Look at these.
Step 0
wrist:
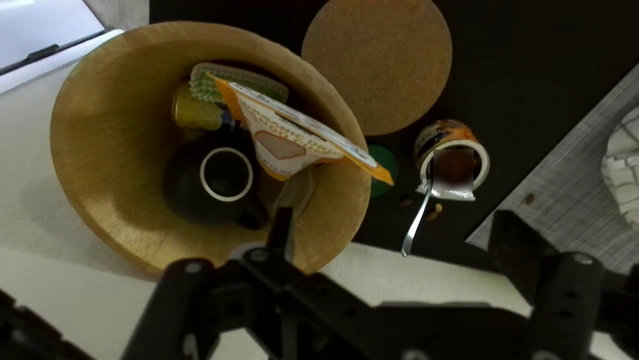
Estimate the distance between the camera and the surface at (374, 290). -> Somewhere near 53.7 centimetres.
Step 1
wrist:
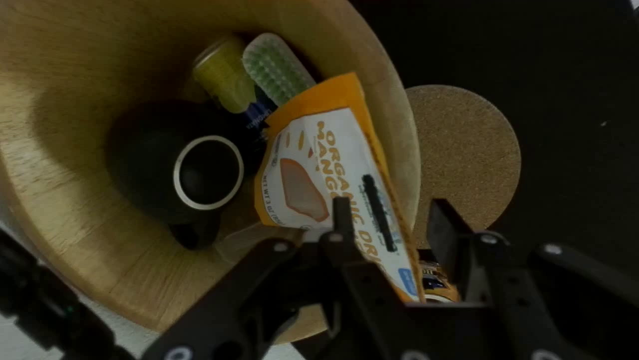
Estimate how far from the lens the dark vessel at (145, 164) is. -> 27.5 centimetres, roughly.
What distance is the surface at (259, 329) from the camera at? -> 10.0 centimetres from the camera.
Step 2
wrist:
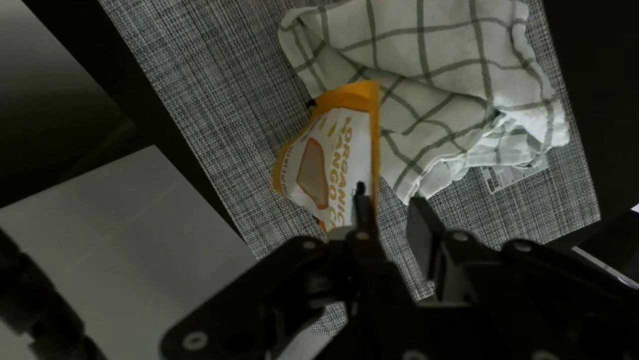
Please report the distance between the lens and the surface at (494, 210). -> 36.2 centimetres from the camera.
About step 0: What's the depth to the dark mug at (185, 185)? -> I'd estimate 39.5 centimetres.
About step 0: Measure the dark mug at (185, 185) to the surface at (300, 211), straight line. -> The distance is about 14.1 centimetres.
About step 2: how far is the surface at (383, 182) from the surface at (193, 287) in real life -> ~27.1 centimetres
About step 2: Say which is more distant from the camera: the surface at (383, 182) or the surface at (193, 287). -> The surface at (193, 287) is the more distant one.
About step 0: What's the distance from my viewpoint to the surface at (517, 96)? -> Its depth is about 46.9 centimetres.
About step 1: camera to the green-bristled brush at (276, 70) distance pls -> Close to 29.6 centimetres.
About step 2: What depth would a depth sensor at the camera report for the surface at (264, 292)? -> Somewhere near 9.6 centimetres.
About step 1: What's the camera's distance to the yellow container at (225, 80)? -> About 30.8 centimetres.
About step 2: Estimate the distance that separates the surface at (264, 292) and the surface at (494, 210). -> Around 32.4 centimetres.
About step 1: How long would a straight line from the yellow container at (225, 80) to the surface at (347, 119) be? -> I'd say 16.6 centimetres.
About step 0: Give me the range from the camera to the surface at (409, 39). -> 42.7 centimetres.
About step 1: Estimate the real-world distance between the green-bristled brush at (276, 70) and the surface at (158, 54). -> They're about 11.4 centimetres apart.
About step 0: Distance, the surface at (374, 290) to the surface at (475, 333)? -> My estimate is 46.9 centimetres.
